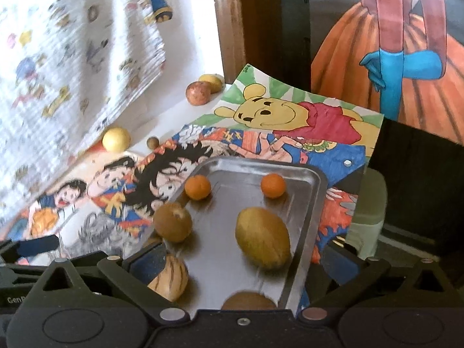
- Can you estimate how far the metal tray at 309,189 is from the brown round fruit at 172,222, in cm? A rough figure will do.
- 18 centimeters.
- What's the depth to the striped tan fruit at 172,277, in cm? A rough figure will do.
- 22 centimeters.
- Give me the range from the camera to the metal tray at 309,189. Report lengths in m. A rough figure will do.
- 0.32 meters.
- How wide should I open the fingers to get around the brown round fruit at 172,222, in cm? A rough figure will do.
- 5 centimeters.
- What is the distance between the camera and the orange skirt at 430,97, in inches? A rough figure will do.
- 20 inches.
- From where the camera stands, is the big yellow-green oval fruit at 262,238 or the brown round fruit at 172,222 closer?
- The big yellow-green oval fruit.
